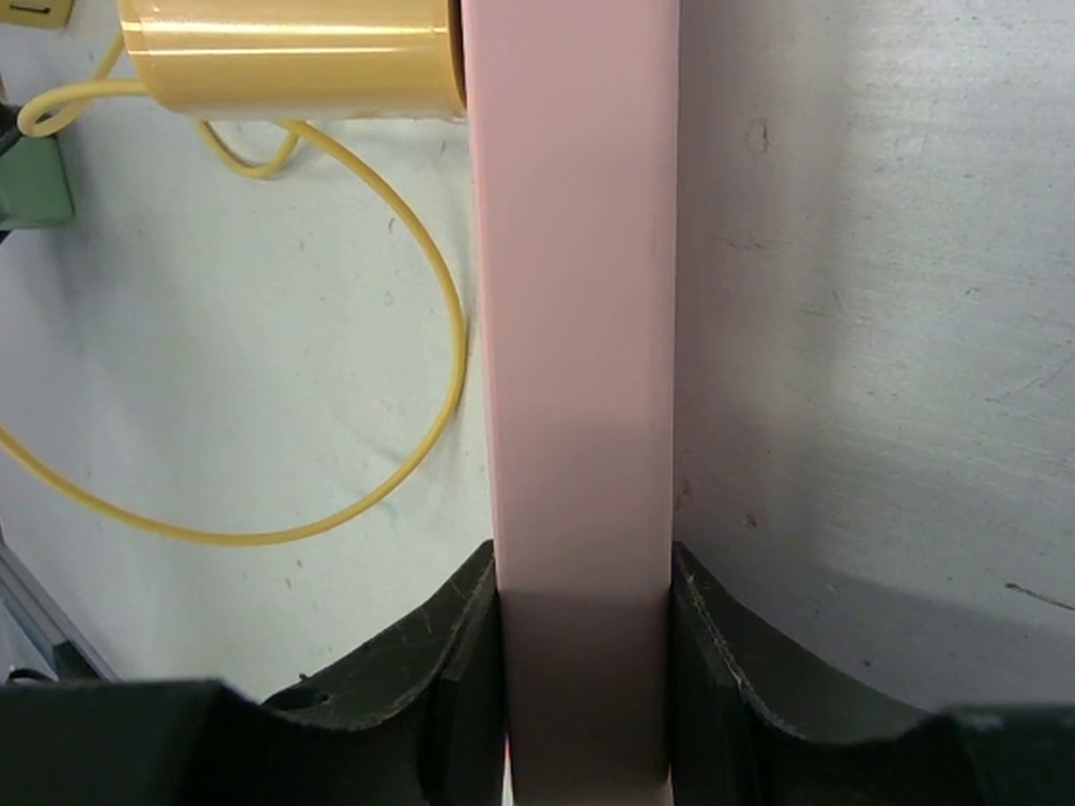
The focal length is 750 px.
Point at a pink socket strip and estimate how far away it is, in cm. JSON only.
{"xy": [570, 77], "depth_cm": 8.9}
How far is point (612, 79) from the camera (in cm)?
9.0
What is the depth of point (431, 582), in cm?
20.6
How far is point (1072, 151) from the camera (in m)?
0.09
